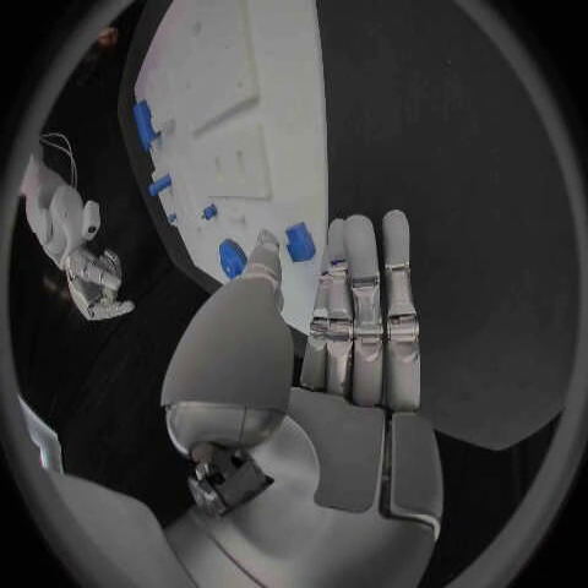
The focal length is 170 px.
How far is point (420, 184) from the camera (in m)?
0.09
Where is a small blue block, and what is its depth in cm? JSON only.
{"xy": [299, 239], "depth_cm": 14.1}
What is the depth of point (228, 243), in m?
0.22
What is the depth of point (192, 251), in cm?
34.7
